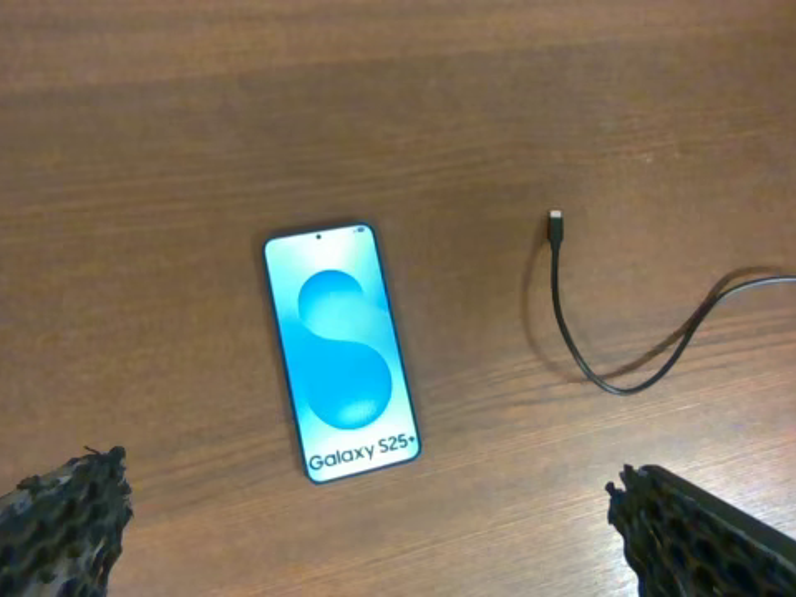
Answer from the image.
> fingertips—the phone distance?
roughly 0.251 m
